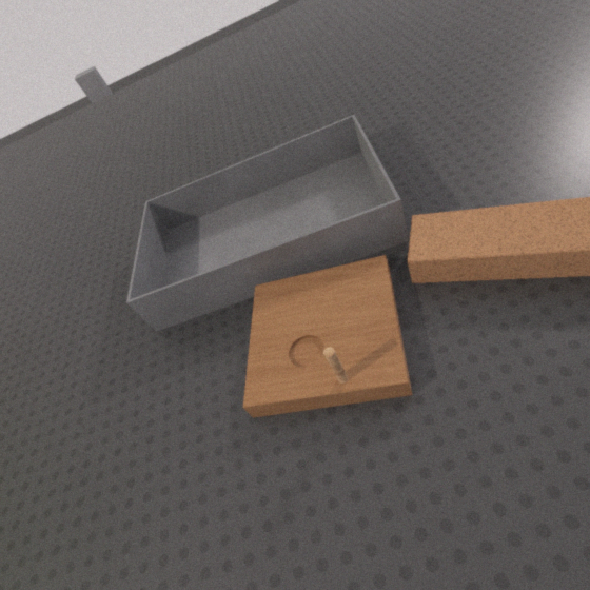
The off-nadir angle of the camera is 44°.
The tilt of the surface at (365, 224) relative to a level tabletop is 90°.
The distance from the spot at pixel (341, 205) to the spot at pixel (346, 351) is 7.0 in.
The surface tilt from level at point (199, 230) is 0°.
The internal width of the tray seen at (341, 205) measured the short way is 5.9 in.
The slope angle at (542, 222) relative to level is 0°.
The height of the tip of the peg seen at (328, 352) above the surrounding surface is 1.3 in.
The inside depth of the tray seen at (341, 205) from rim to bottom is 1.7 in.
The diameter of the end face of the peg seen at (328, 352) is 0.3 in.
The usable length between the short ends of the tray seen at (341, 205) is 9.4 in.
